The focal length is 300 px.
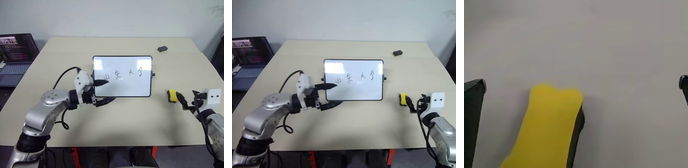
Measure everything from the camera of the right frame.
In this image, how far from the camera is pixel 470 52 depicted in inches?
8.20

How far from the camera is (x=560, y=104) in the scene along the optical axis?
0.17m

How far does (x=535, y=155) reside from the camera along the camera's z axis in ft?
0.49

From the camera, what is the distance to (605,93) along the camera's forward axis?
0.19 m

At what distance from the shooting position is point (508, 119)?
18.1 centimetres

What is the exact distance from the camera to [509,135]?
175 mm

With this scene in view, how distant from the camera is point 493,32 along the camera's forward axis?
8.67 inches
